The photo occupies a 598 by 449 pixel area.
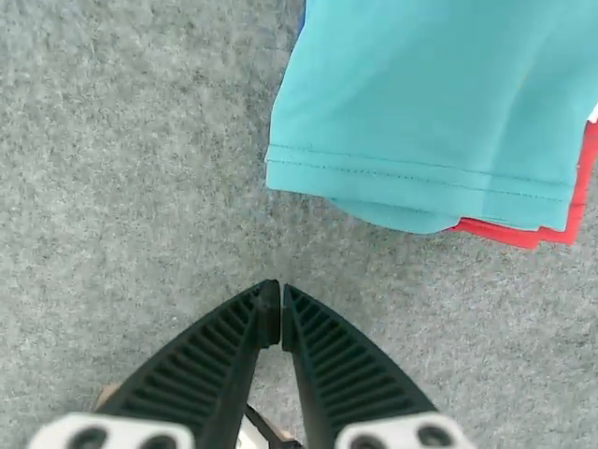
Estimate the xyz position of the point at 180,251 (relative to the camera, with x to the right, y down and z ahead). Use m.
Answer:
(-0.074, 0.015, 0.245)

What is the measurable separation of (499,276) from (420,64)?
15.5cm

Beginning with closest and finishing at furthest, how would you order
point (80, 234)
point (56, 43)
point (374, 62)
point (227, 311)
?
point (227, 311)
point (374, 62)
point (56, 43)
point (80, 234)

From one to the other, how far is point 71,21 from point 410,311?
0.809ft

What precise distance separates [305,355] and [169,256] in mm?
166

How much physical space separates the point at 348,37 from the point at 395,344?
0.186 meters

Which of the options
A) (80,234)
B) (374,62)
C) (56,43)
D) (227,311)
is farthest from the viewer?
(80,234)

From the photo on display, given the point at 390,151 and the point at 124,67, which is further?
the point at 124,67

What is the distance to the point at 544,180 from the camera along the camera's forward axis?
0.178 meters

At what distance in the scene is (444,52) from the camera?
6.55 inches

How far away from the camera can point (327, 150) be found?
0.572 ft

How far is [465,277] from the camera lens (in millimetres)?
262

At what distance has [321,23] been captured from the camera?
0.544ft

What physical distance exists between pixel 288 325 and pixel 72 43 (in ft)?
0.627

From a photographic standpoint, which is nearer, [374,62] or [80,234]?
[374,62]

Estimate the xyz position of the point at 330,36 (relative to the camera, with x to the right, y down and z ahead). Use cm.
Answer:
(0.9, -7.4, 16.7)

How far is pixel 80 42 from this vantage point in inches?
8.46

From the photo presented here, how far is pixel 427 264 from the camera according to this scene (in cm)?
25.8

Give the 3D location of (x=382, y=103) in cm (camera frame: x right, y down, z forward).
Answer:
(3.0, -4.9, 16.9)

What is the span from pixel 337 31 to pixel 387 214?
0.076 metres

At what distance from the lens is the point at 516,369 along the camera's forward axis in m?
0.280

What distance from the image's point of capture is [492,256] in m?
0.259

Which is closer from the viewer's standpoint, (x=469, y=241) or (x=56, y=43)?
(x=56, y=43)
